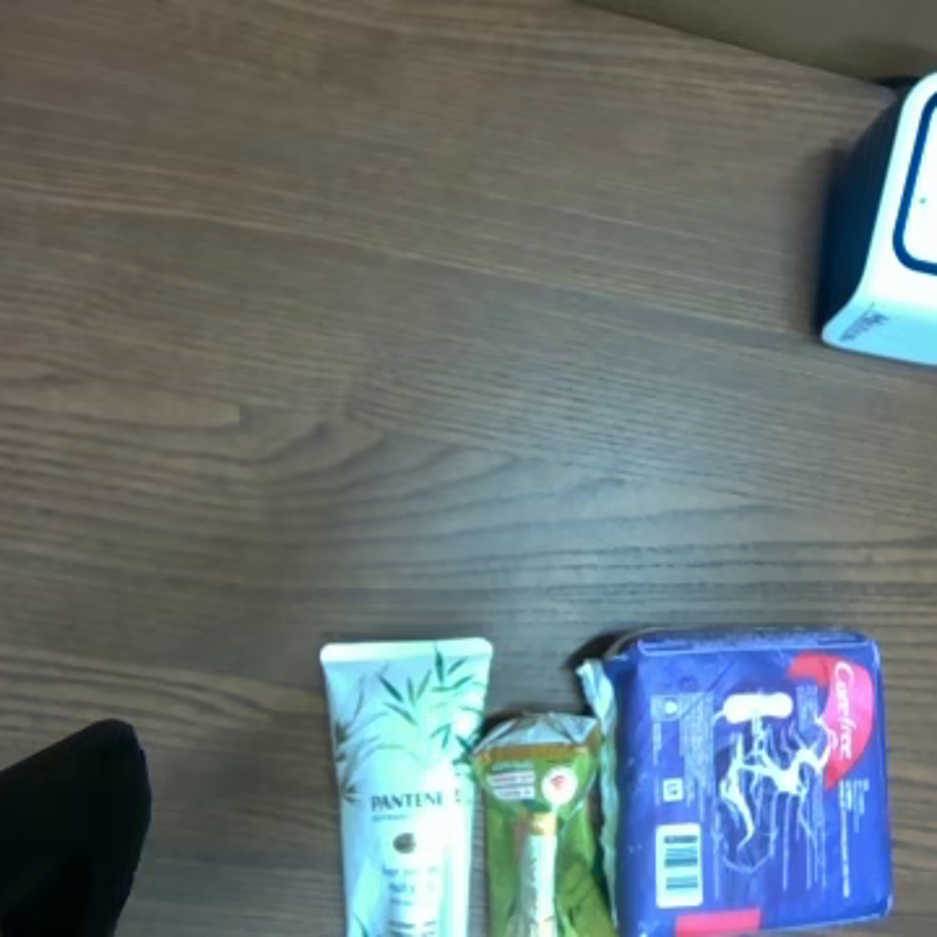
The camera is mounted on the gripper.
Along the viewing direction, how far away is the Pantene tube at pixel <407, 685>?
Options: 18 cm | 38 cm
38 cm

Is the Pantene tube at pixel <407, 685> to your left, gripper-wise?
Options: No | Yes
Yes

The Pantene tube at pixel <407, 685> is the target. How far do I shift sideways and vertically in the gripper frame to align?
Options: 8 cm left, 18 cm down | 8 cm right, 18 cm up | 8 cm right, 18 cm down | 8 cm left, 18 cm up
8 cm left, 18 cm down

